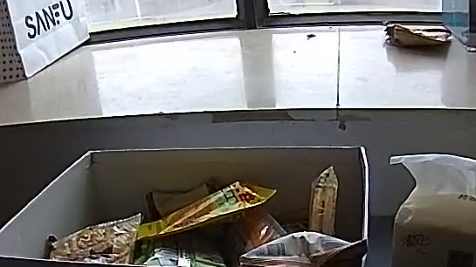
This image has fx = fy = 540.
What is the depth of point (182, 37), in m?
1.076
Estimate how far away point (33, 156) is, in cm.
68.3
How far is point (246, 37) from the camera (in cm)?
97.8
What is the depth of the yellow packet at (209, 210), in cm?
49.7
